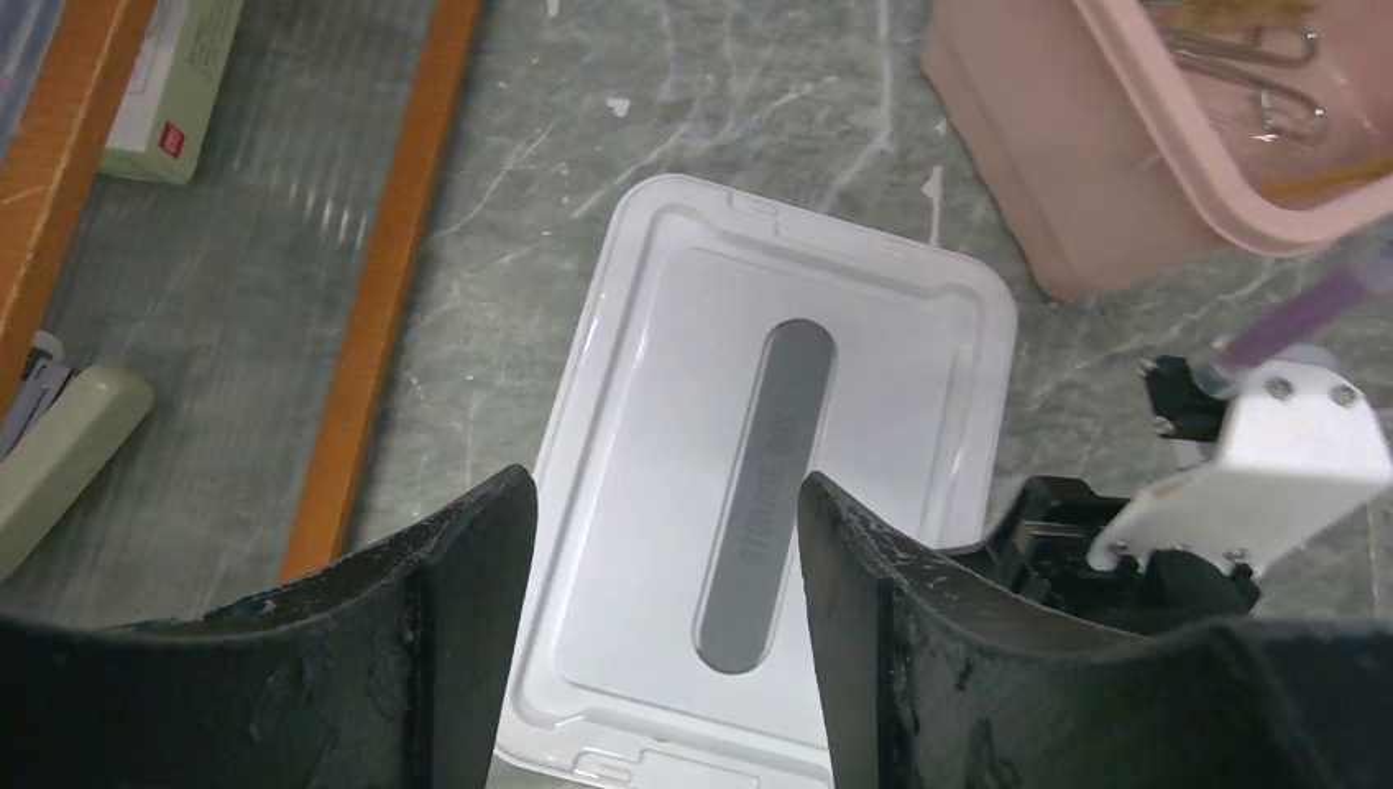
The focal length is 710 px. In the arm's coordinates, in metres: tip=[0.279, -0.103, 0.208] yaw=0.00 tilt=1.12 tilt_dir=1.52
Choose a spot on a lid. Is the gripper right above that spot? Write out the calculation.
Lid: pixel (790, 349)
Spot straight below the gripper: (637, 528)
Error right in the picture ≈ 0.075 m
Error up in the picture ≈ 0.092 m
Picture right, in the arm's axes = (cos(yaw), sin(yaw)) = (cos(0.00), sin(0.00)) = (1.000, 0.000)
Picture up, in the arm's axes = (-sin(yaw), cos(yaw)) = (0.000, 1.000)
Move = error right * picture right + error up * picture up = 0.075 * (1.000, 0.000) + 0.092 * (0.000, 1.000) = (0.075, 0.092) m
Target = tip + move = (0.279, -0.103) + (0.075, 0.092) = (0.354, -0.011) m
Distance to move = sqrt(0.075^2 + 0.092^2) = 0.119 m
Lined up (within 0.02 m)? 0.119 >= 0.02, so no
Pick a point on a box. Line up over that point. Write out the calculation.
Box: pixel (176, 74)
Spot straight below the gripper: (637, 528)
Error right in the picture ≈ -0.215 m
Error up in the picture ≈ 0.194 m
Picture right, in the arm's axes = (cos(yaw), sin(yaw)) = (cos(0.00), sin(0.00)) = (1.000, 0.000)
Picture up, in the arm's axes = (-sin(yaw), cos(yaw)) = (0.000, 1.000)
Move = error right * picture right + error up * picture up = -0.215 * (1.000, 0.000) + 0.194 * (0.000, 1.000) = (-0.215, 0.194) m
Target = tip + move = (0.279, -0.103) + (-0.215, 0.194) = (0.064, 0.091) m
Distance to move = sqrt((-0.215)^2 + 0.194^2) = 0.290 m
Lined up before moving (within 0.02 m)? 0.290 >= 0.02, so no
